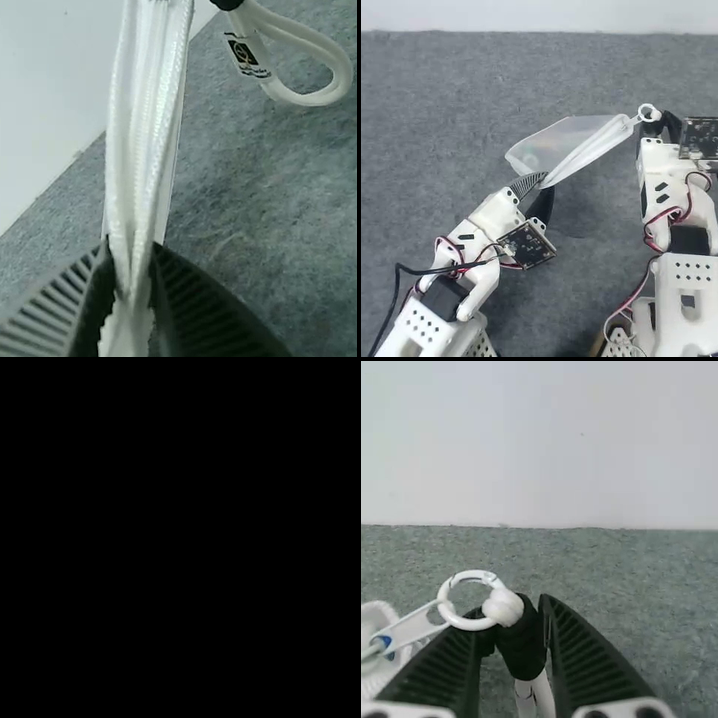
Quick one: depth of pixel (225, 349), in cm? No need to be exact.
8 centimeters

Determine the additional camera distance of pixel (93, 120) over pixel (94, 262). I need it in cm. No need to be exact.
36 centimeters

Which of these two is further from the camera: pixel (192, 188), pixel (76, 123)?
pixel (76, 123)

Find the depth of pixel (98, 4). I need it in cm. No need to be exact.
44 centimeters

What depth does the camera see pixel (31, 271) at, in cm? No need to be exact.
35 centimeters

